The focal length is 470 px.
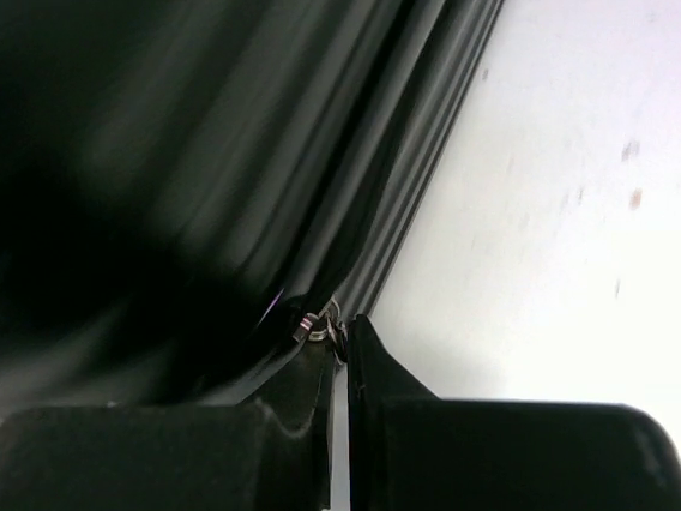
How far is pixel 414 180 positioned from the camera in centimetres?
23.7

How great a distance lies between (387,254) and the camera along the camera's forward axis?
0.765ft

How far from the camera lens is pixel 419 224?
24.6 centimetres

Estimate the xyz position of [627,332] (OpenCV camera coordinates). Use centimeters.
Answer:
(12.4, 3.4, 20.4)

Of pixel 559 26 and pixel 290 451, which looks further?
pixel 559 26

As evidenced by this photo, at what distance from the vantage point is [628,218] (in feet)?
0.728

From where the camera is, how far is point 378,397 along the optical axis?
0.083 meters

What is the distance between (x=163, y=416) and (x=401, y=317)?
0.659 feet

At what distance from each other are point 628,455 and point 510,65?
278 mm

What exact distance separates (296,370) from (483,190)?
0.177 m

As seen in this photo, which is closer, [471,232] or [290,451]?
[290,451]

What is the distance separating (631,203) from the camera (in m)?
0.224

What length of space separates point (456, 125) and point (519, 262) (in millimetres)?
87

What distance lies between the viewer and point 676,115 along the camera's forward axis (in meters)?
0.235

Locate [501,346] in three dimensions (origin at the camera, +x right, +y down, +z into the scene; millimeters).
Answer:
(73, 41, 214)

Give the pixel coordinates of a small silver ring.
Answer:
[312,325]

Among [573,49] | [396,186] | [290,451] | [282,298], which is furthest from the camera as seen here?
[573,49]

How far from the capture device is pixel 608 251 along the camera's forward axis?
0.717ft
